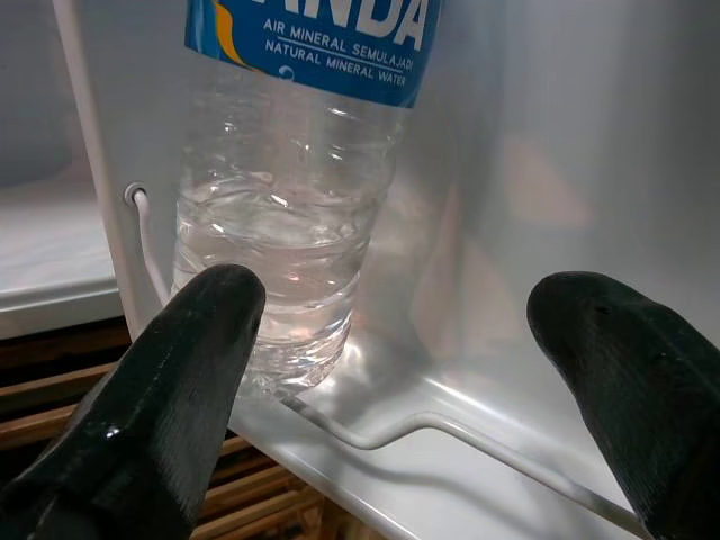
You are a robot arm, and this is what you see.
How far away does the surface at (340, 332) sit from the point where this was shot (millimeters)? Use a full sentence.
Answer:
Along the camera's viewing axis, the surface at (340, 332) is 164 mm out.
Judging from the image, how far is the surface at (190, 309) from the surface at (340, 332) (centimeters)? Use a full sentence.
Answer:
The Euclidean distance from the surface at (190, 309) to the surface at (340, 332) measures 9.5 cm.
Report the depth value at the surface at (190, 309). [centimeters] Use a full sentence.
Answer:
The distance between the lens and the surface at (190, 309) is 7.3 cm.
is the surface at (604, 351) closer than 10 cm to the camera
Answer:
Yes.
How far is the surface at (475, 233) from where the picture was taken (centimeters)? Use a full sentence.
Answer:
In camera coordinates, the surface at (475, 233) has a depth of 17.3 cm.
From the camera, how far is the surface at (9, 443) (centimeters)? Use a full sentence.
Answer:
The camera is separated from the surface at (9, 443) by 23.9 cm.
